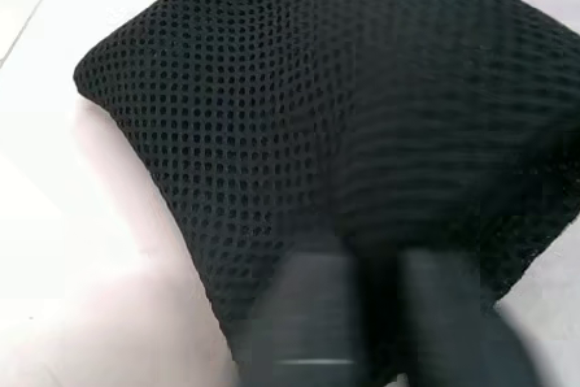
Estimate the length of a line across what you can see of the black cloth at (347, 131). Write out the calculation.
Real size ≈ 9.0 cm
Endpoints: (182, 228), (545, 16)
Apparent size = √((545 − 182)² + (228 − 16)²) = 420 px
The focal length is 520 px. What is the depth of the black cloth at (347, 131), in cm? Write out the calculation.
Depth = focal length × real size ÷ apparent size = 520 × 9.0 ÷ 420 = 11.1 cm
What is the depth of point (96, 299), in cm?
12.7
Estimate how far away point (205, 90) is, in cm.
13.1
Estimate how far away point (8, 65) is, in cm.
18.2
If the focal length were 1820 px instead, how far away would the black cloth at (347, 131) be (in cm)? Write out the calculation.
Depth = focal length × real size ÷ apparent size = 1820 × 9.0 ÷ 420 = 39.0 cm
